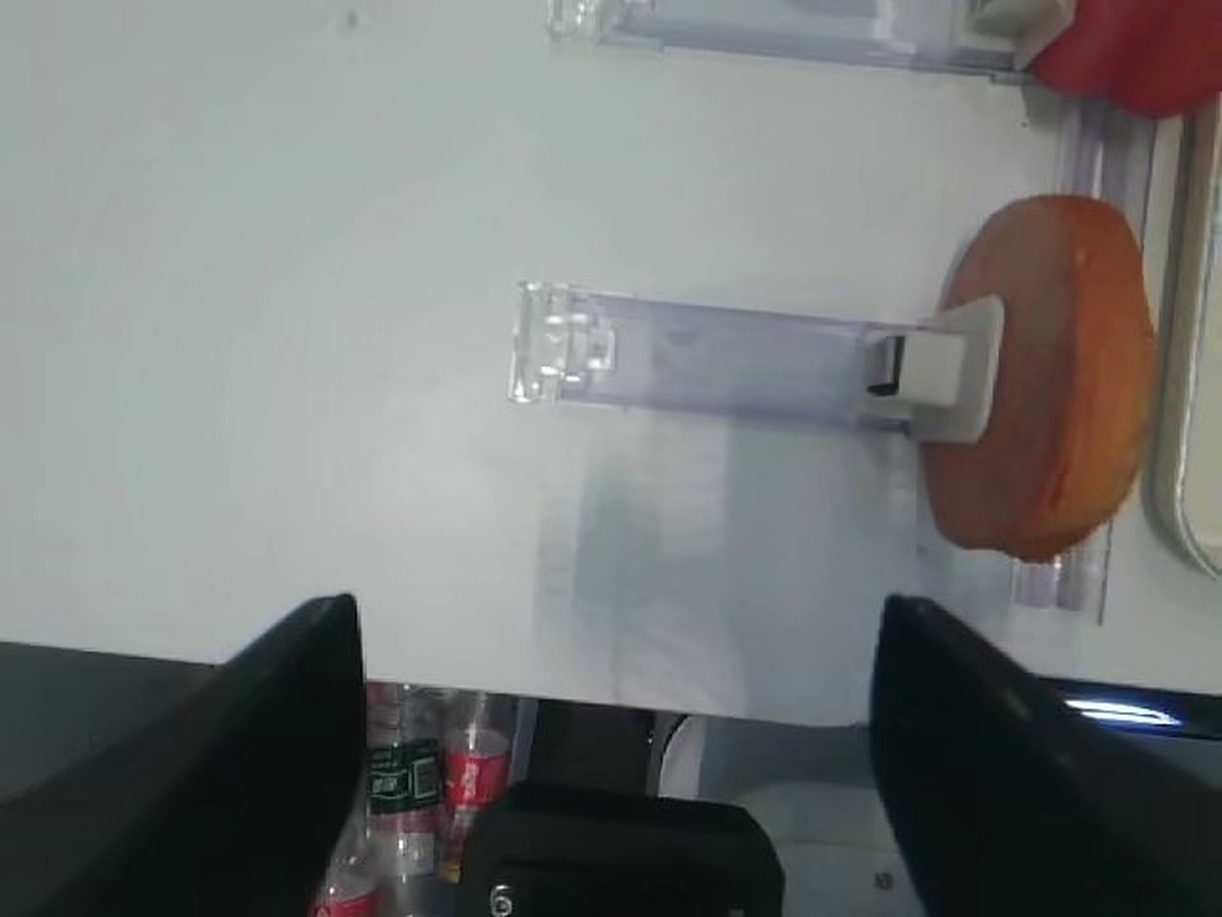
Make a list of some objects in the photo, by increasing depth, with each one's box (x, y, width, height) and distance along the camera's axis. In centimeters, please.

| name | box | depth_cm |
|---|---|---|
| red plastic object | [1031, 0, 191, 117] | 24.0 |
| clear plastic rail | [512, 283, 399, 149] | 29.3 |

